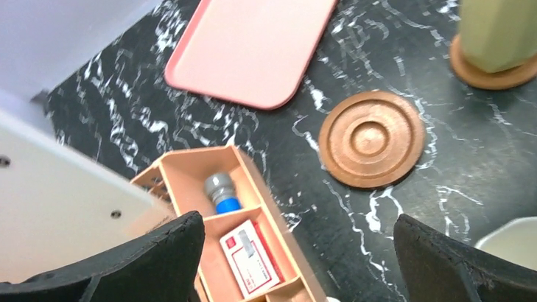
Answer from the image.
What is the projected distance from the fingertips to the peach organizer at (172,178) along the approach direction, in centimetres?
about 11.9 centimetres

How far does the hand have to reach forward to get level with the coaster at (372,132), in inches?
about 6.8 inches

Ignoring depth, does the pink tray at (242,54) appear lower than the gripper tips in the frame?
no

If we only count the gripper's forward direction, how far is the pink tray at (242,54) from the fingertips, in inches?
about 13.0 inches

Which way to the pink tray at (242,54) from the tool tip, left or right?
left

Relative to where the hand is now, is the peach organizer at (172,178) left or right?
left

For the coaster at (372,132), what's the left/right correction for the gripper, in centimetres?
right: 7.6 centimetres

